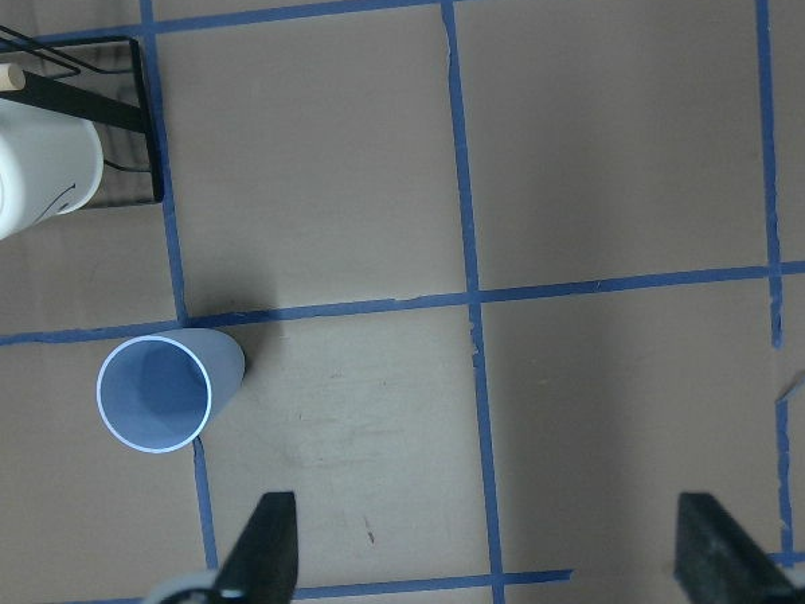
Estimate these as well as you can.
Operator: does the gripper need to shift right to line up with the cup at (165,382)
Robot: No.
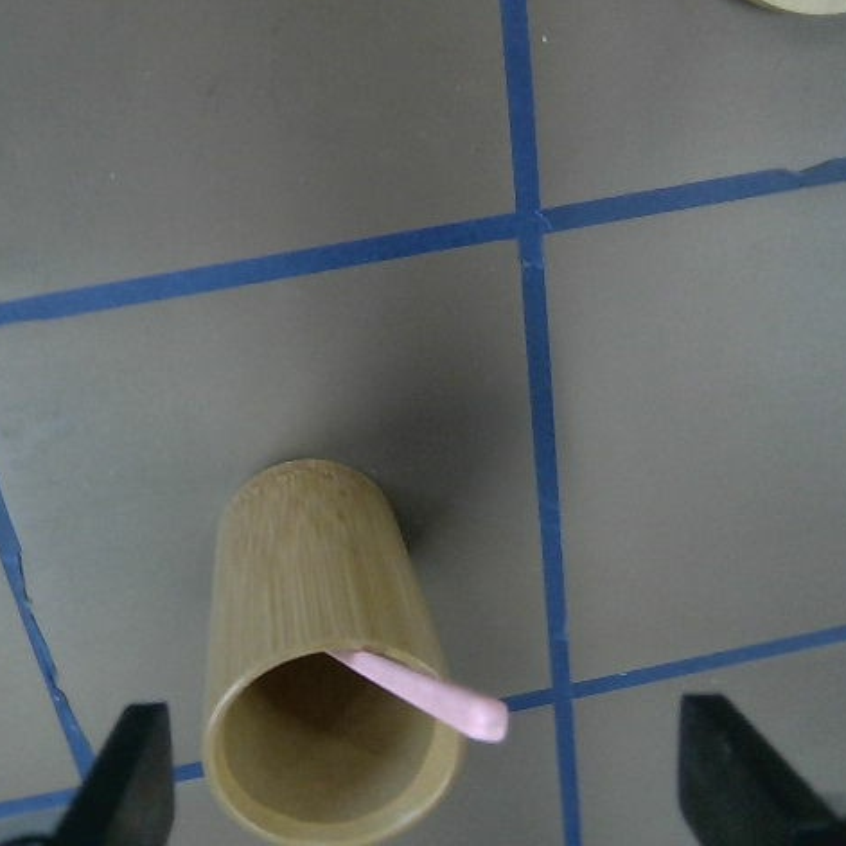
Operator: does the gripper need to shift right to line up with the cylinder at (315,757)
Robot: No.
